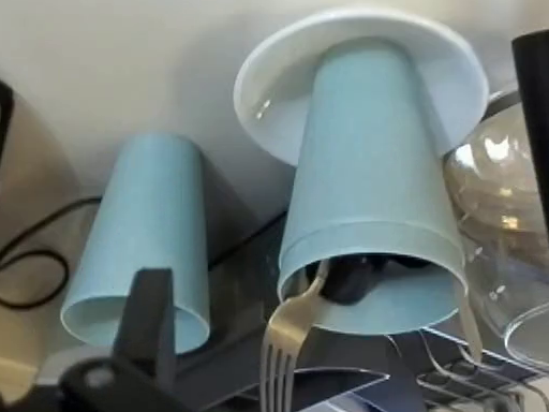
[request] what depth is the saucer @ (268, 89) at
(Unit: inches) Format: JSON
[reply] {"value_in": 17.4}
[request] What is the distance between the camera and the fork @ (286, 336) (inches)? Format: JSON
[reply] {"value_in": 15.1}
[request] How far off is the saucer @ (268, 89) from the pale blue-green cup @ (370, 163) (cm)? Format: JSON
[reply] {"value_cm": 9.6}
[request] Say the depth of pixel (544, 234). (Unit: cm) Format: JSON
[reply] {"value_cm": 51.0}
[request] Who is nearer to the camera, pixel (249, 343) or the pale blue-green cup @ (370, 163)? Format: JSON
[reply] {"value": "pale blue-green cup @ (370, 163)"}
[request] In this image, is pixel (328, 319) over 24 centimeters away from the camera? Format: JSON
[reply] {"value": true}
